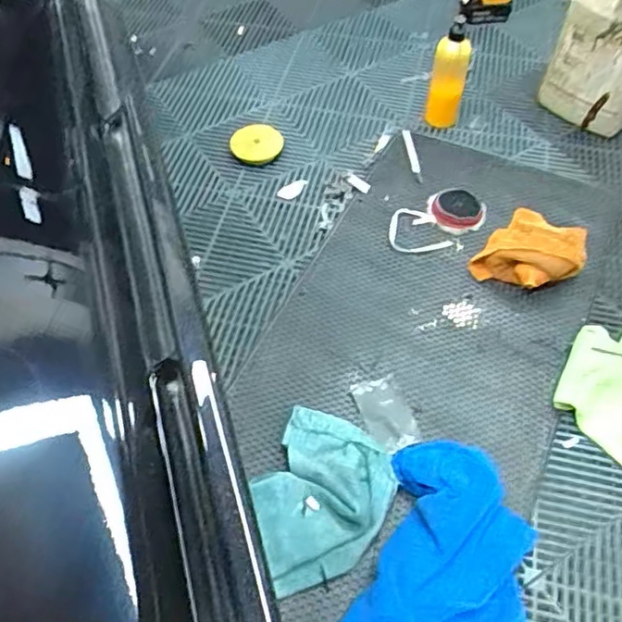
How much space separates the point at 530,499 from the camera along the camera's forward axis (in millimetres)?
811

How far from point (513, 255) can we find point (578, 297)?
127 millimetres

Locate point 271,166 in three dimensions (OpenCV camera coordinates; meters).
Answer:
(-0.076, -0.279, 1.215)

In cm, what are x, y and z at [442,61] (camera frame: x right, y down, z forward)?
(25.7, -48.7, 123.0)

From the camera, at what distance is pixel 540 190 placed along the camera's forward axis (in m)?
1.17

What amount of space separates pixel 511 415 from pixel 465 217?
366mm

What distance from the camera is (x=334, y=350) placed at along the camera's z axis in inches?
37.54

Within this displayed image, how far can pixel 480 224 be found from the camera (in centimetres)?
107.5

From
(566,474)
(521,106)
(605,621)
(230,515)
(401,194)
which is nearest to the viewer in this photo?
(230,515)

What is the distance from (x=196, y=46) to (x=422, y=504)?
1.20m

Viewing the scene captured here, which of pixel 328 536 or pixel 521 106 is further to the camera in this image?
pixel 521 106

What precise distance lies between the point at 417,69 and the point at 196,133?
0.50m

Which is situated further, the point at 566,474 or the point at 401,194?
the point at 401,194

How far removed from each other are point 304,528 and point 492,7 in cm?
129.2

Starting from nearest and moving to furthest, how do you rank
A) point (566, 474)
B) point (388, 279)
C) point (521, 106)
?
point (566, 474)
point (388, 279)
point (521, 106)

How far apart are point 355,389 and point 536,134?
2.247ft

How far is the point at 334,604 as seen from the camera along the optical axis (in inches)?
29.18

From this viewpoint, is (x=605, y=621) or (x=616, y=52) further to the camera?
(x=616, y=52)

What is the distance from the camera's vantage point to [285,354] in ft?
3.17

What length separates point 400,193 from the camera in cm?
114.6

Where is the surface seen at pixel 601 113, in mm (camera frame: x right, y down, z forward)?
(550, -374, 1194)

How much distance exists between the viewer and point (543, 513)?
80.6cm

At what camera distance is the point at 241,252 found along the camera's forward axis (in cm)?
110.6
